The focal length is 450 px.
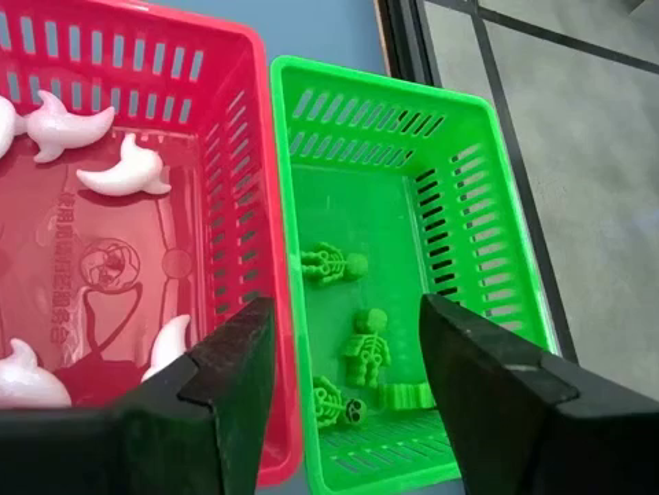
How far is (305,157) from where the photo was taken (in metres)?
0.213

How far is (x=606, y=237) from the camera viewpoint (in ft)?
5.283

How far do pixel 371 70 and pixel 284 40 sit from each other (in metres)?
0.055

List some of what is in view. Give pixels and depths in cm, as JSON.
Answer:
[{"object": "green basket", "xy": [508, 261], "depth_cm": 19.7}]

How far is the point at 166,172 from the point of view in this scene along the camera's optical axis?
18.5cm

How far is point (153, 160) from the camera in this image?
0.172 m

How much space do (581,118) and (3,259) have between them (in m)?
2.040

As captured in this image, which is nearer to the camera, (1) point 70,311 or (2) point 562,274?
(1) point 70,311

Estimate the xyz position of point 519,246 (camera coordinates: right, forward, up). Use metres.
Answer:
(0.080, 0.193, 0.000)

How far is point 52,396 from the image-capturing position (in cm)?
13.6

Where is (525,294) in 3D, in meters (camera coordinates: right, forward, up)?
(0.080, 0.189, -0.020)

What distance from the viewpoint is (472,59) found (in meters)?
1.609

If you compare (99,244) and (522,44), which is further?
(522,44)

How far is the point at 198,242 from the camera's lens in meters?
0.182

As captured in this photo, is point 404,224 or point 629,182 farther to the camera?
point 629,182

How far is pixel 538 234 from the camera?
146.3 cm

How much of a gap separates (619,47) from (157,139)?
8.477 feet

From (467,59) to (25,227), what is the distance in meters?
1.685
